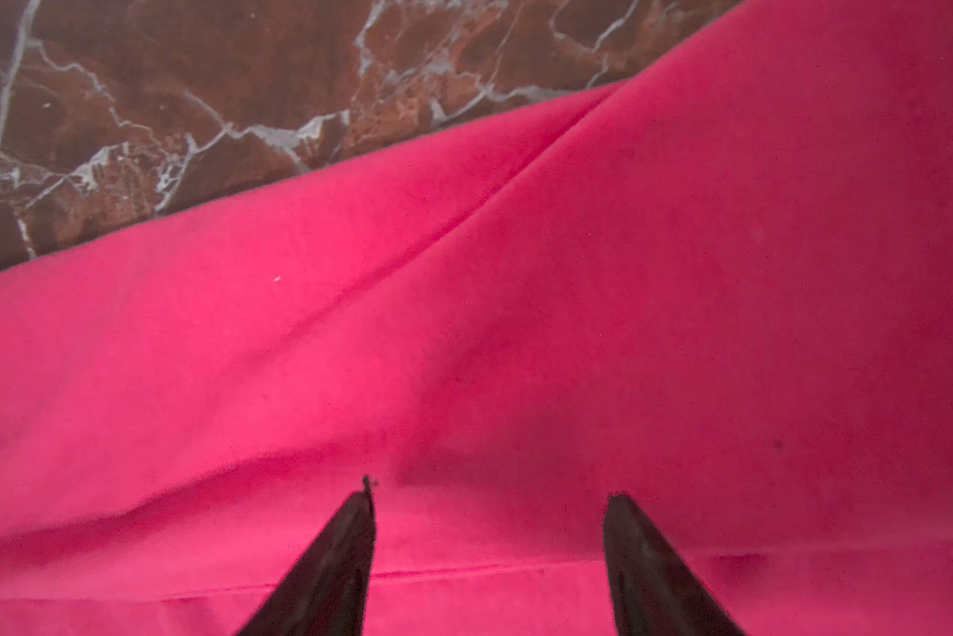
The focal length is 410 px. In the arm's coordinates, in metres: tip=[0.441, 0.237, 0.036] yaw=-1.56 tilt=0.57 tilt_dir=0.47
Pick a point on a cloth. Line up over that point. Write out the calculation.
Cloth: at (721, 287)
Spot straight below the gripper: (494, 485)
Error right in the picture ≈ 0.054 m
Error up in the picture ≈ 0.048 m
Picture right, in the arm's axes = (cos(yaw), sin(yaw)) = (cos(-1.56), sin(-1.56)) = (0.011, -1.000)
Picture up, in the arm's axes = (-sin(yaw), cos(yaw)) = (1.000, 0.011)
Move = error right * picture right + error up * picture up = 0.054 * (0.011, -1.000) + 0.048 * (1.000, 0.011) = (0.049, -0.053) m
Target = tip + move = (0.441, 0.237) + (0.049, -0.053) = (0.490, 0.184) m
Distance to move = sqrt(0.049^2 + (-0.053)^2) = 0.072 m
Lined up before moving (within 0.02 m)? 0.072 >= 0.02, so no
